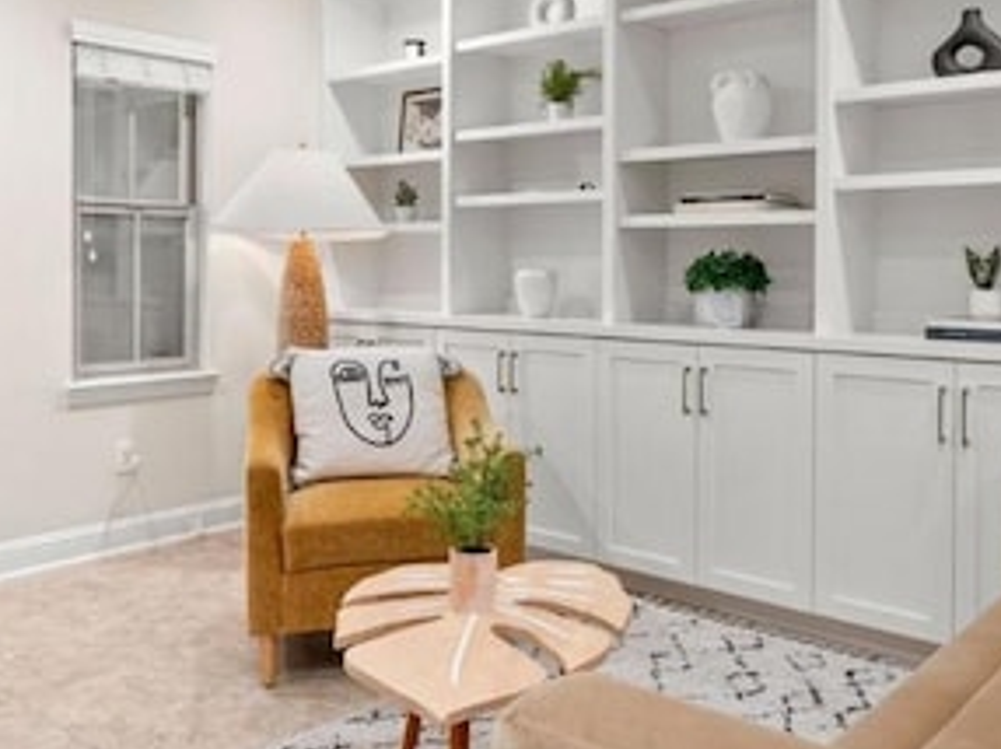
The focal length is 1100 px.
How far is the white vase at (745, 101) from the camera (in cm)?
375.8
